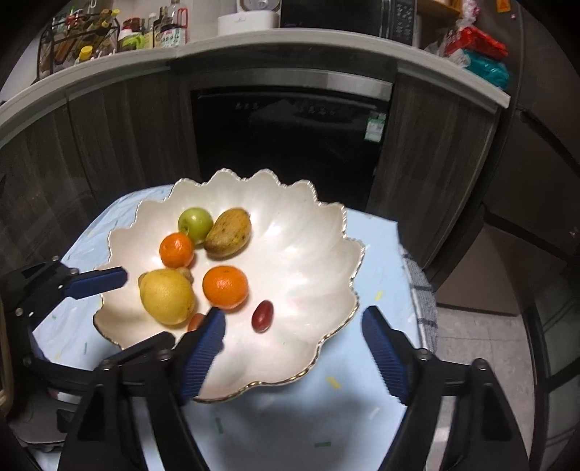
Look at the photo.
what depth is the point at [190, 156] at
In centimeters, please. Round it. Leave out the unit. 69
Determine whether the point at [439, 103] or the point at [262, 247] is closer to the camera. point at [262, 247]
What is the distance between the camera and the point at [351, 334]? In centimeters, please. Round it. Leave out the unit. 21
Please determine how far apart the point at [190, 156] and the point at [299, 177] are. In centimeters, please. Round it. Leave out the unit. 40
